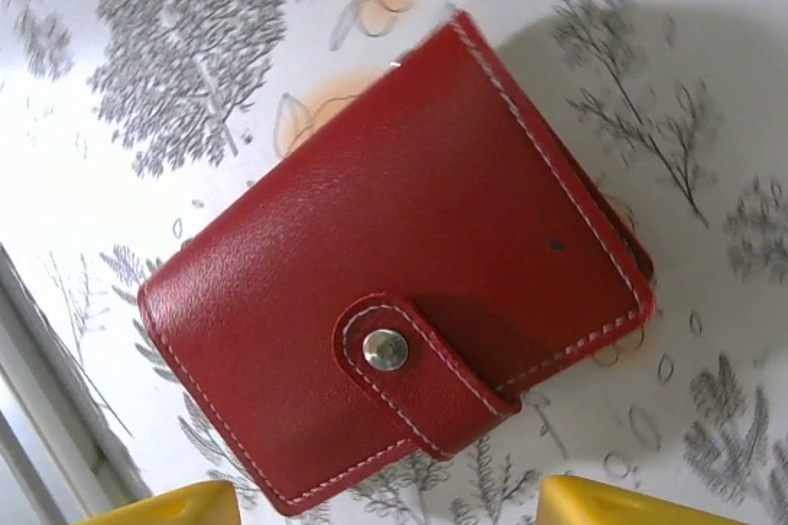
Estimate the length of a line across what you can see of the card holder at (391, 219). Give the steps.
True size ≈ 7.5 cm
Edges: (291, 154), (495, 425)
Size in pixels = √((495 - 291)² + (425 - 154)²) = 339 px
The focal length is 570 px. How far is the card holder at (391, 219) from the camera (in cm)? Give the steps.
Depth = focal length · true size / size in pixels = 570 · 7.5 / 339 = 12.6 cm
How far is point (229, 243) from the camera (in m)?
0.13
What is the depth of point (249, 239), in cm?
13.0
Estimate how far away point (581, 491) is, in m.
0.08
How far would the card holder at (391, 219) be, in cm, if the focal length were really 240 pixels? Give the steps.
Depth = focal length · true size / size in pixels = 240 · 7.5 / 339 = 5.3 cm
